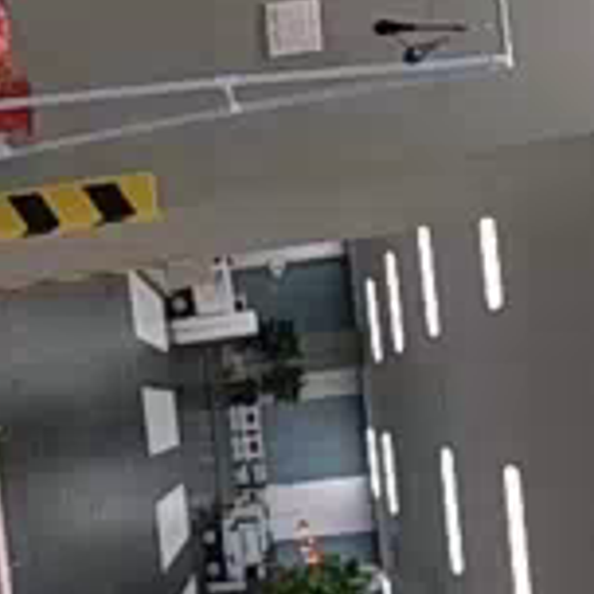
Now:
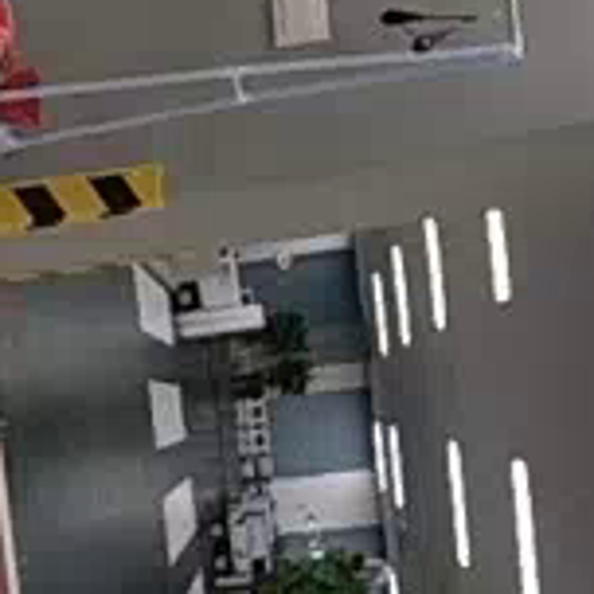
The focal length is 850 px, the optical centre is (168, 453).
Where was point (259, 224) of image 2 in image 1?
[254, 232]
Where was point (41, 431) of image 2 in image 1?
[34, 436]
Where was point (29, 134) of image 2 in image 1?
[23, 143]
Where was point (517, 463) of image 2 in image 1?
[510, 470]
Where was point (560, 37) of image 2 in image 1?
[550, 48]
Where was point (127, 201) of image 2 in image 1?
[121, 209]
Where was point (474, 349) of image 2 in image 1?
[467, 357]
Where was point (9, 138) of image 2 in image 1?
[4, 147]
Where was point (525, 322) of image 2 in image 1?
[518, 330]
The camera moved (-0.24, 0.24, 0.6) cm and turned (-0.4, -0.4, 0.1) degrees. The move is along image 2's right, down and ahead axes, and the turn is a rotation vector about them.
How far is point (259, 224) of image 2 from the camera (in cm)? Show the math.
In image 1: (254, 232)
Lens distortion: small
Without the rotation = (254, 232) rotated by (0.4, 0.4, -0.1) degrees = (260, 225)
Parallax in x = 260 - 259 = 1 px, too small to triangulate
Estimated depth ≈ 244.0 cm
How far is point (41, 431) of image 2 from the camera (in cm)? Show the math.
In image 1: (34, 436)
Lens distortion: small
Without the rotation = (34, 436) rotated by (0.4, 0.4, -0.1) degrees = (40, 430)
Parallax in x = 40 - 41 = -1 px, too small to triangulate
Estimated depth ≈ 386.5 cm
